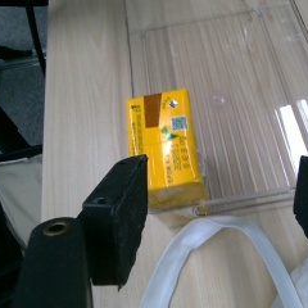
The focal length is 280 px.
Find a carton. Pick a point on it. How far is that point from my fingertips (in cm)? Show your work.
Where the fingertips would meet: at (216, 170), depth: about 11.2 cm
Carton: at (168, 146), depth: about 16.1 cm
Forward = object depth - fingertip depth = 16.1 - 11.2 = 4.9 cm
Right of the fingertips: about -2.4 cm
Down from the fingertips: about -1.1 cm
Straight-line distance = sqrt(forward^2 + right^2 + down^2) = sqrt(4.9^2 + (-2.4)^2 + (-1.1)^2) = 5.6 cm
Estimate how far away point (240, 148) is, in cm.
28.2
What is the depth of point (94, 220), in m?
0.067
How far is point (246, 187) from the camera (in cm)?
26.5
